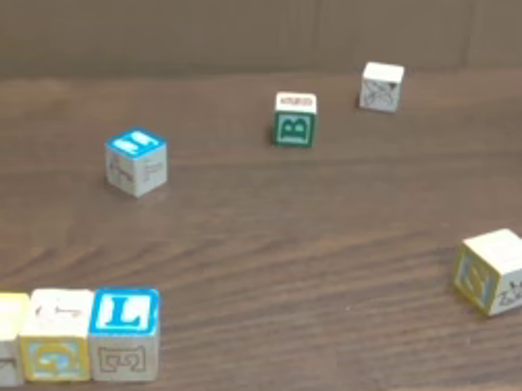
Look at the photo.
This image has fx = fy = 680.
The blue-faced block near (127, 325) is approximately 0.030 m in width.
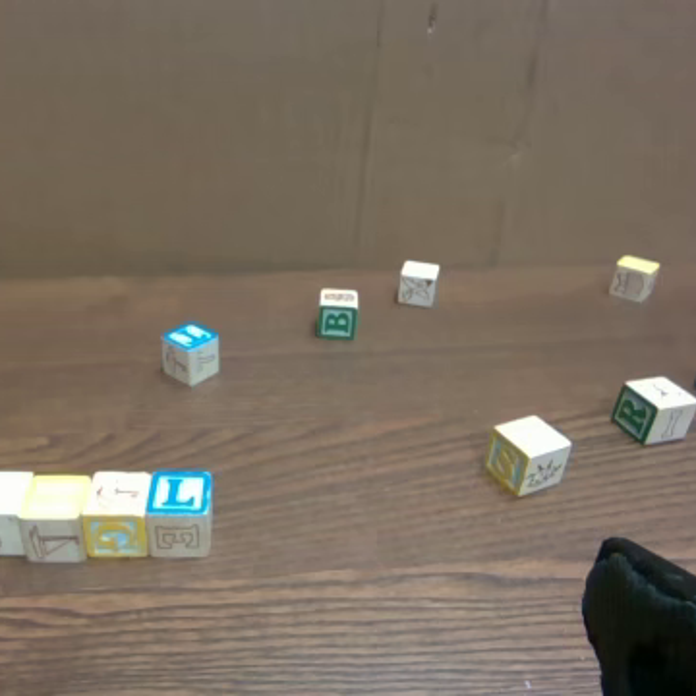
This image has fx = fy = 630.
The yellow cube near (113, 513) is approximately 0.029 m in width.
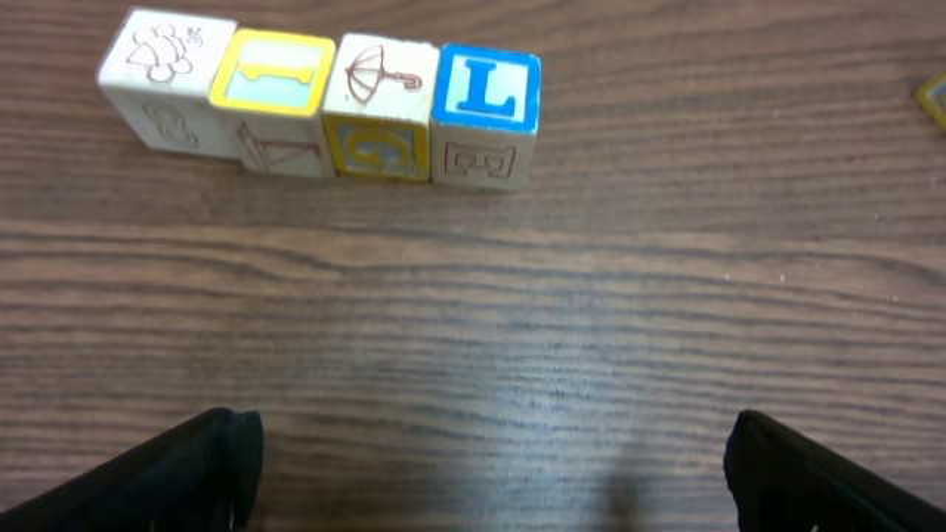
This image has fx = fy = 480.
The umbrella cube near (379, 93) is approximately 0.028 m in width.
